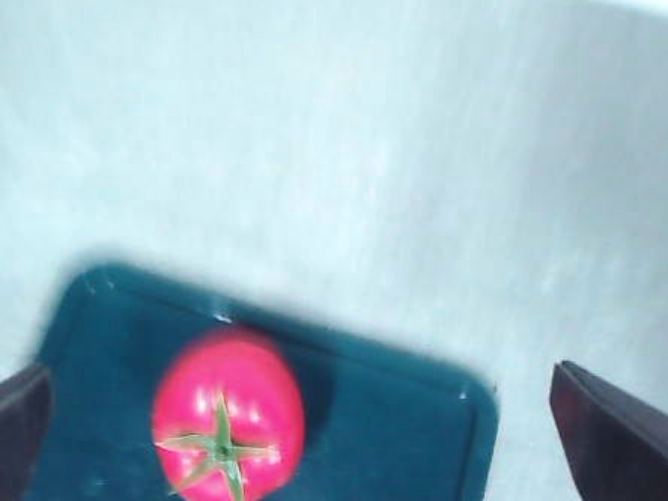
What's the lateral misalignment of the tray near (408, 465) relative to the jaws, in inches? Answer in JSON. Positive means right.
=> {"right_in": 2}
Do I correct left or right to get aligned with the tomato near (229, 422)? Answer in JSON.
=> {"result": "left"}
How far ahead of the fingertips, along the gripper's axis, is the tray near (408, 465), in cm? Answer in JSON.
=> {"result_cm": 20}
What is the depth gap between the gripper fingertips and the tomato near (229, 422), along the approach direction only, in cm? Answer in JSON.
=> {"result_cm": 16}
